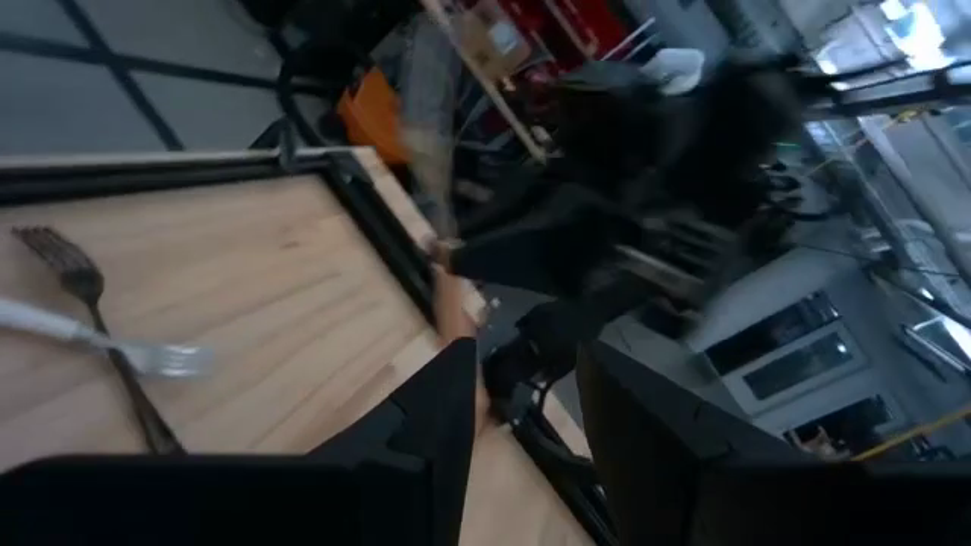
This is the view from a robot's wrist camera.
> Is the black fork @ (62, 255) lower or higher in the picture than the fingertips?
higher
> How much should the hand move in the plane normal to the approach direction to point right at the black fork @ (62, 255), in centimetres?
29.6 to the left and 4.2 down
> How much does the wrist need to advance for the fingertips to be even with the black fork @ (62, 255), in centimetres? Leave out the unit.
21.3
